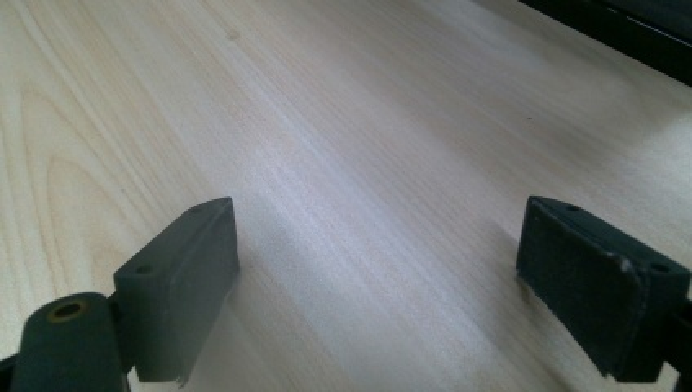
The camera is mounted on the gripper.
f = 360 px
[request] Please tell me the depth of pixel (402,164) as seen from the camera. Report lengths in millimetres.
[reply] 119 millimetres
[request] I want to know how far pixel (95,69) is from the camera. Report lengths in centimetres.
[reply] 14.3 centimetres
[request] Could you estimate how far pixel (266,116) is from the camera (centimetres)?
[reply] 13.0 centimetres
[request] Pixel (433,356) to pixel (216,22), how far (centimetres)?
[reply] 15.7 centimetres
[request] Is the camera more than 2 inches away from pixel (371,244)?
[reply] Yes
